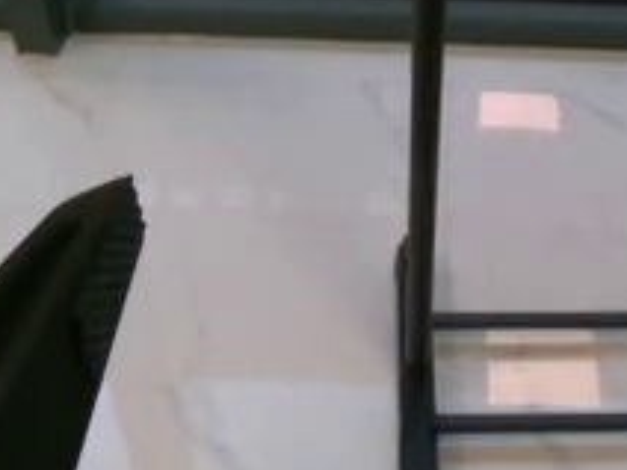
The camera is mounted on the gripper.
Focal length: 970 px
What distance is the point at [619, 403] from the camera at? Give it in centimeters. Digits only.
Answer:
96.3
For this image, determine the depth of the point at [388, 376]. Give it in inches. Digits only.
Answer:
39.3
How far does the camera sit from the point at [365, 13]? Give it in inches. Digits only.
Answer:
59.9
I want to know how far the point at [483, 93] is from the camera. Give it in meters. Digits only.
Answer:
1.413
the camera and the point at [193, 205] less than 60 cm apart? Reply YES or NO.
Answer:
NO.
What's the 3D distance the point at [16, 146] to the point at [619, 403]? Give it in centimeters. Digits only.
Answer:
84.4
